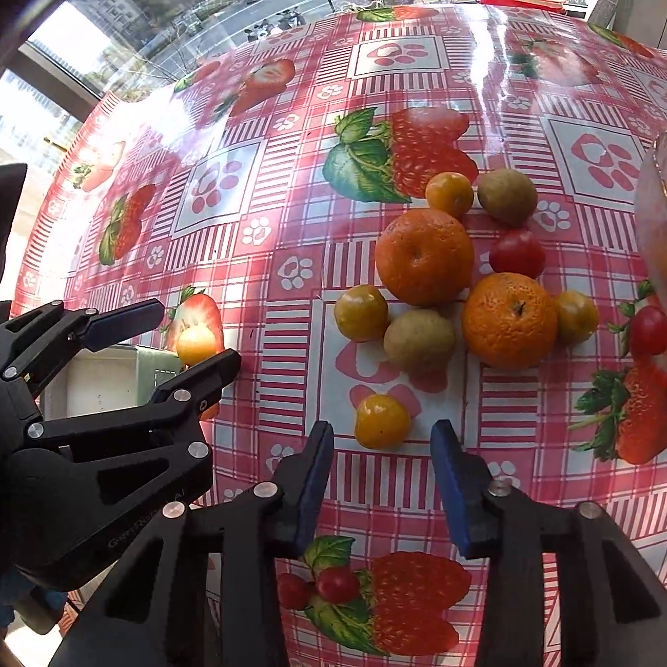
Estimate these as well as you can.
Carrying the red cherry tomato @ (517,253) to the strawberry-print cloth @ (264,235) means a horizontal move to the left in the frame.
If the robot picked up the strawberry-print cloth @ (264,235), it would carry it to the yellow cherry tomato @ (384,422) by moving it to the right in the frame.
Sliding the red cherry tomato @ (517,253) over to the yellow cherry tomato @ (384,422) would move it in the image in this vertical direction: down.
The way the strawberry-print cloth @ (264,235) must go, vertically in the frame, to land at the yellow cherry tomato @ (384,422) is down.
